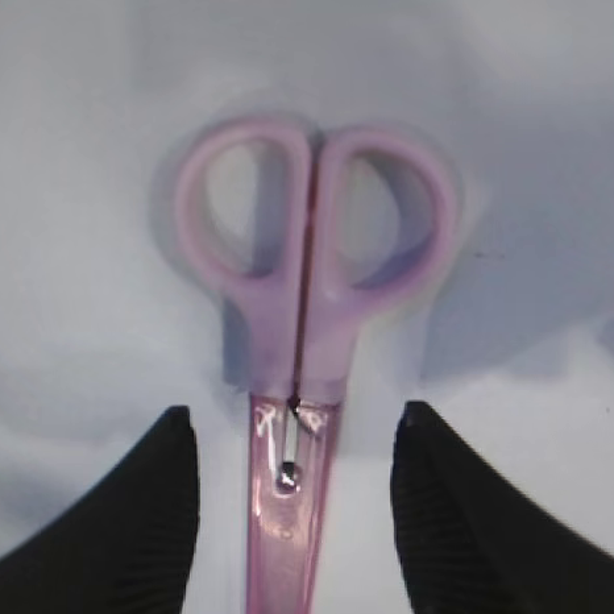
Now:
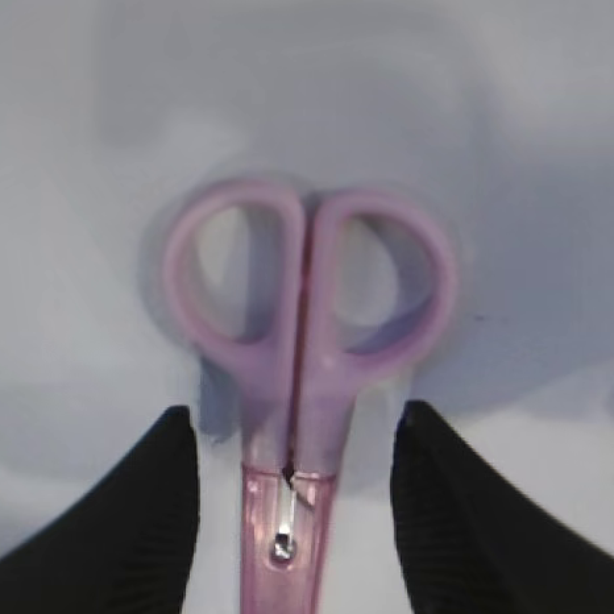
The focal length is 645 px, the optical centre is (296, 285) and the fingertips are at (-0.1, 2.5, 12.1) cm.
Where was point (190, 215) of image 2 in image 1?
[200, 153]
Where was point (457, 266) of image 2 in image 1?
[457, 204]
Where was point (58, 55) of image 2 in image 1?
out of view
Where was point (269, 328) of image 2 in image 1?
[276, 263]
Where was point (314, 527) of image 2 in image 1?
[317, 455]
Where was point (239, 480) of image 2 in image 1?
[246, 424]
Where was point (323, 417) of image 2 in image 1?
[327, 348]
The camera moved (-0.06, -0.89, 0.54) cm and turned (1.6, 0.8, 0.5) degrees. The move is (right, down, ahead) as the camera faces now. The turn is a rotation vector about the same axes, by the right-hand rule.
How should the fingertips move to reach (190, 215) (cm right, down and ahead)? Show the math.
In image 1: (200, 153)
Lens distortion: small
Without the rotation = (200, 153) rotated by (-1.6, -0.8, -0.5) degrees = (190, 172)
Shift in y = 172 - 215 = -43 px
Pixels from centre = 172 - 285 = -113 px
Depth = (focal length * move down - pixels from centre * move ahead) / shift = (645 * (-0.89) - (-113) * 0.54) / (-43) = (-574.05 - (-61.02)) / (-43) = -513.03 / (-43) = 11.9 cm
Right of the camera = (x - centre x) * depth / focal length = (190 - 296) * 11.9 / 645 = -2.0 cm
Down from the camera = (y - centre y) * depth / focal length = (215 - 285) * 11.9 / 645 = -1.3 cm
Offset = (right, down, depth) - fingertips = (-2.0, -1.3, 11.9) - (-0.1, 2.5, 12.1) = (-1.9, -3.8, -0.2) cm
Between the fingers? no
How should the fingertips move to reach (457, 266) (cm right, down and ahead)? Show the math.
In image 1: (457, 204)
Lens distortion: small
Without the rotation = (457, 204) rotated by (-1.6, -0.8, -0.5) degrees = (446, 221)
Shift in y = 221 - 266 = -45 px
Pixels from centre = 221 - 285 = -64 px
Depth = (focal length * move down - pixels from centre * move ahead) / shift = (645 * (-0.89) - (-64) * 0.54) / (-45) = (-574.05 - (-34.56)) / (-45) = -539.49 / (-45) = 12.0 cm
Right of the camera = (x - centre x) * depth / focal length = (457 - 296) * 12.0 / 645 = 3.0 cm
Down from the camera = (y - centre y) * depth / focal length = (266 - 285) * 12.0 / 645 = -0.4 cm
Offset = (right, down, depth) - fingertips = (3.0, -0.4, 12.0) - (-0.1, 2.5, 12.1) = (3.1, -2.9, -0.1) cm
Between the fingers? no
